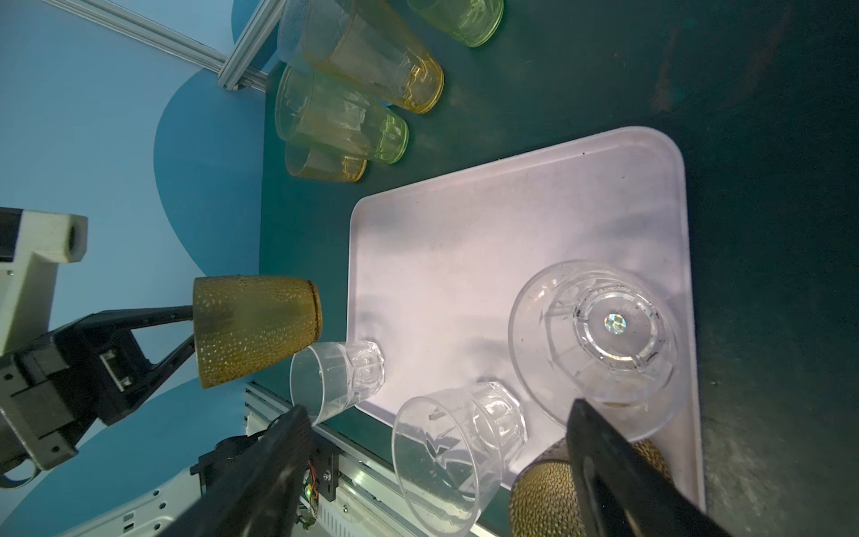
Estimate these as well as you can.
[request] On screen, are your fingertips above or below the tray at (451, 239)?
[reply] below
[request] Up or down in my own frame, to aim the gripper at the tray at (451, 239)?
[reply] down
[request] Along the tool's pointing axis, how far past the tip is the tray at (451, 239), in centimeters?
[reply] 23.6 centimeters
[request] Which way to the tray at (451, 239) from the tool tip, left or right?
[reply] right
